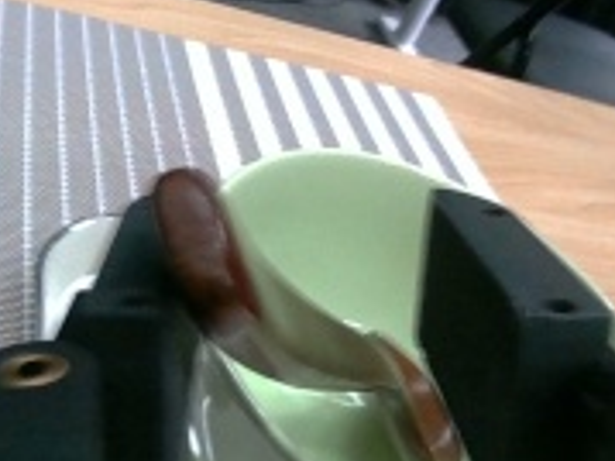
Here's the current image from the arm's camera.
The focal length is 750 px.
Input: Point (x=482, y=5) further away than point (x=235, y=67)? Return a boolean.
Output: true
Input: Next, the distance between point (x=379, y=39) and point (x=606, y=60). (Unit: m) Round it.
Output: ~0.9 m
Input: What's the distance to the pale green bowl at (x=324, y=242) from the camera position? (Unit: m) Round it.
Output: ~0.2 m
